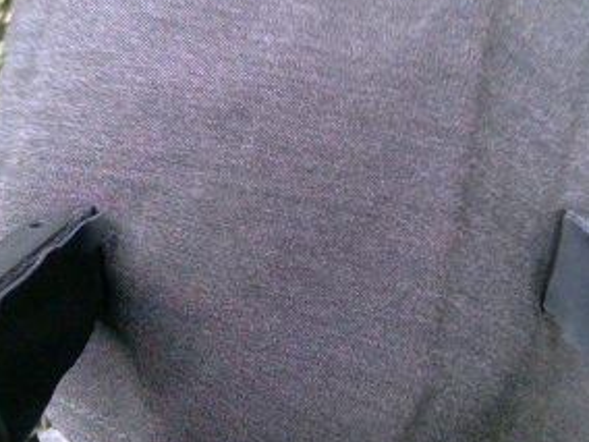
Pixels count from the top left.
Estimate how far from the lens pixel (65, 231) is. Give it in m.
0.08 metres
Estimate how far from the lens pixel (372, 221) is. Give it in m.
0.08 metres
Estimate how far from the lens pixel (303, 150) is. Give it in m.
0.08 metres
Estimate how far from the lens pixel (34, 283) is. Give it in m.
0.07 metres
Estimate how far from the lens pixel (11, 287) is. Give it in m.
0.06 metres
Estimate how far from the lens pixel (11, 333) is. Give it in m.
0.06 metres
